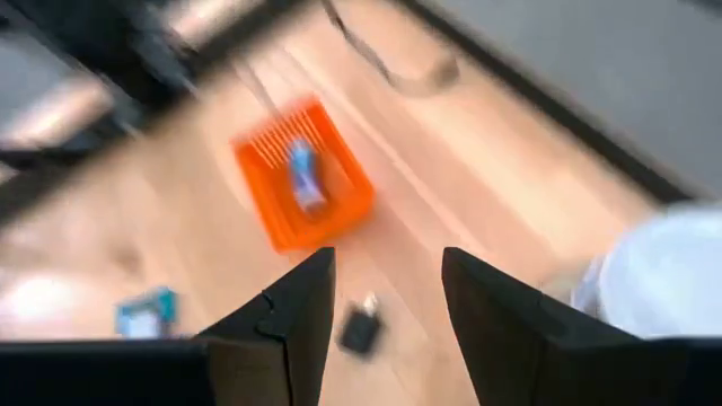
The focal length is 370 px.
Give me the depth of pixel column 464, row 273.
About 3.5 in.

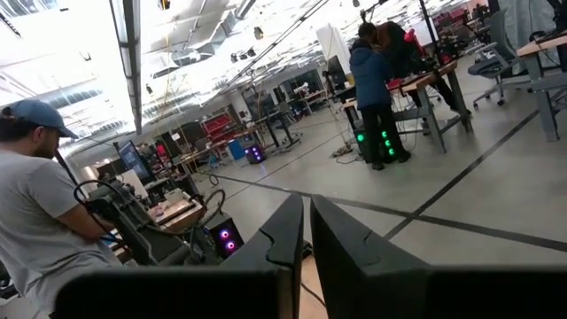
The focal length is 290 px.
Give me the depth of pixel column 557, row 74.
About 93.1 in.

